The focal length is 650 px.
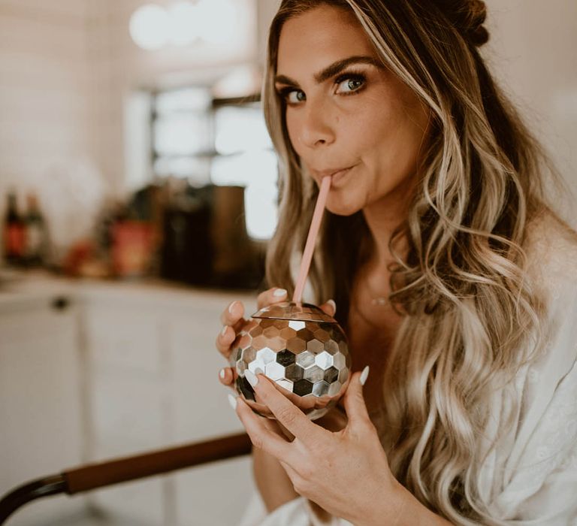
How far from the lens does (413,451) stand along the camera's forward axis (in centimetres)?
101

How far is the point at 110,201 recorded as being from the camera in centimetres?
287

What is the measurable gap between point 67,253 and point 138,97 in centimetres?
105

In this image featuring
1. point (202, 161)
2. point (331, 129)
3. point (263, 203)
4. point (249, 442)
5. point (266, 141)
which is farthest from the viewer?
point (202, 161)

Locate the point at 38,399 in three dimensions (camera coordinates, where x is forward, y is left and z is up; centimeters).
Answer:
(225, 87, -47)

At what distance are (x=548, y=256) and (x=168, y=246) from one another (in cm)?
160

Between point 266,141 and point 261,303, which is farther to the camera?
point 266,141

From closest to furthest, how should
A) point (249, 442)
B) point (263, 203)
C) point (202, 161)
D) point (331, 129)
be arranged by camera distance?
point (331, 129) → point (249, 442) → point (263, 203) → point (202, 161)

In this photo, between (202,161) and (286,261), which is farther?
(202,161)

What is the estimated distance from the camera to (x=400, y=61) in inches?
35.0

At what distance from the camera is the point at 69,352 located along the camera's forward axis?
92.6 inches

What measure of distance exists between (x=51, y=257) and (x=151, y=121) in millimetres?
997

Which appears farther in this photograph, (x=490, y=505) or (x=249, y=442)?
(x=249, y=442)

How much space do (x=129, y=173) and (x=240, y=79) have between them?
84cm

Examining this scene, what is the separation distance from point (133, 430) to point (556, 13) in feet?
6.05

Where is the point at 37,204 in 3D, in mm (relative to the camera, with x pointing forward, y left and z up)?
(2855, 1105, 260)

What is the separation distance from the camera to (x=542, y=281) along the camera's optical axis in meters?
0.94

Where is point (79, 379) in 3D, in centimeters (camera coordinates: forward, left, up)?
(240, 78, -43)

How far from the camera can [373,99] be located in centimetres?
94

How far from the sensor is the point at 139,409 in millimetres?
2273

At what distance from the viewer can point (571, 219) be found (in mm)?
1241

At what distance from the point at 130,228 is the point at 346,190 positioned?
5.28ft

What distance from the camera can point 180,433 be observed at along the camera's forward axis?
2.16 meters
